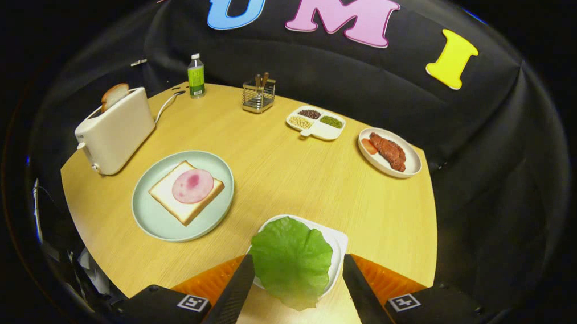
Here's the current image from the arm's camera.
From the camera's viewpoint, the closer of point <275, 107> and the bread at <168, 197> is the bread at <168, 197>.
The camera sees the white tray at <339, 241> at a depth of 27 cm.
The picture puts point <400, 286> at a depth of 7 cm.
Seen from the camera, point <231, 88> lies at a depth of 72 cm.
From the bread at <168, 197> to point <400, 286> it is 35 cm.
Point <281, 103> sits 64 cm from the camera.
In this photo, of point <347, 115> and point <333, 127>, the more distant one is point <347, 115>.
In camera coordinates, point <160, 148> has a depth of 42 cm.
